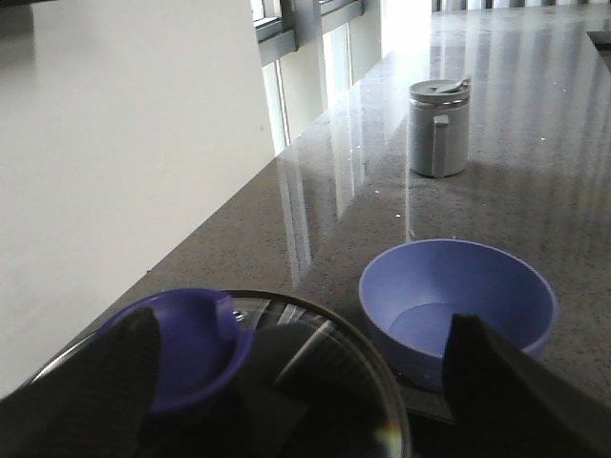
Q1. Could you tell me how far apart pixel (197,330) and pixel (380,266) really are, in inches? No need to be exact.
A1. around 10 inches

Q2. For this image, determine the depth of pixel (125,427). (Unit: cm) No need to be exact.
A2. around 9 centimetres

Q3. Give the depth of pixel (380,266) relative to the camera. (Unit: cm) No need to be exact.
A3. around 42 centimetres

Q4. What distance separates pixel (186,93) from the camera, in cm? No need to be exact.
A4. around 57 centimetres

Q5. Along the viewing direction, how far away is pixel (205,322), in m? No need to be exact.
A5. around 0.19 metres

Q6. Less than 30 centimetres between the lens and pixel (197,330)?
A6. yes

